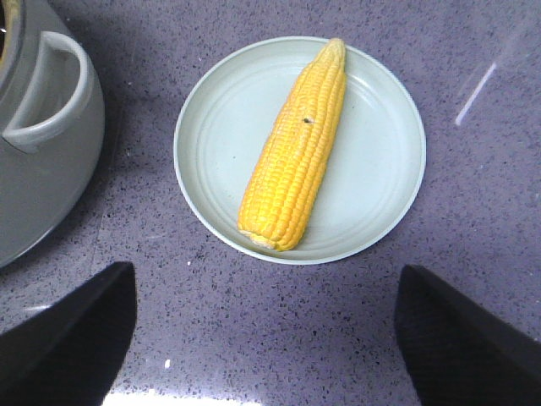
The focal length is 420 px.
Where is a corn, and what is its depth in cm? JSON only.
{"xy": [275, 211], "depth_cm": 29.0}
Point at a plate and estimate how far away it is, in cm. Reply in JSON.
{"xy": [368, 189], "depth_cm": 33.5}
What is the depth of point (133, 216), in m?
0.342
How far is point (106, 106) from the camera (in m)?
0.380
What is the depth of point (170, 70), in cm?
39.2
